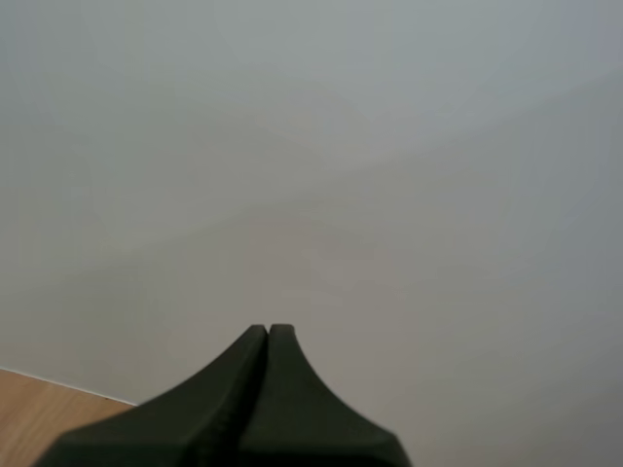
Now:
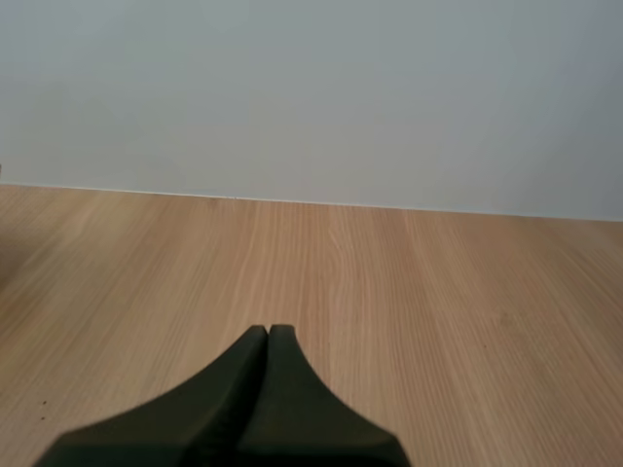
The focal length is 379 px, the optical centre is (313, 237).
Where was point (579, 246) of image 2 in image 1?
out of view
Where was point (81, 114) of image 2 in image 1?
[49, 323]
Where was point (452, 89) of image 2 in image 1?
[424, 391]
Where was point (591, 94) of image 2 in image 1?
[559, 424]
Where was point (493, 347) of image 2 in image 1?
out of view
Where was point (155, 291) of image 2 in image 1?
out of view
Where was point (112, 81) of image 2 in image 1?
[88, 308]
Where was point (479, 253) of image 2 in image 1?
out of view
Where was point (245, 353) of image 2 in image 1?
on the gripper
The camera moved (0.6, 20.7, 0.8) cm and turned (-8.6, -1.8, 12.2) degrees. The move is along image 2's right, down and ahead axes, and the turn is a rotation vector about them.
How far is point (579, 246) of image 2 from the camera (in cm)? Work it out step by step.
Same point in image 1: out of view, so can't triangulate
Estimated depth ≈ 39.5 cm
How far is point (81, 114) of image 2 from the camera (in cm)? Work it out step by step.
Same point in image 1: (49, 323)
Lens distortion: small
With the camera's turn undone = (49, 323) rotated by (8.6, 1.8, -12.2) degrees = (91, 313)
Parallax in y = 313 − 114 = 199 px
Pixels from centre = 313 − 237 = 76 px
Depth = (focal length × move down − pixels from centre × move ahead) ÷ parallax = (379 × 20.7 − 76 × 0.8) ÷ 199 = (7845.3 − 60.8) ÷ 199 = 7784.5 ÷ 199 = 39.1 cm
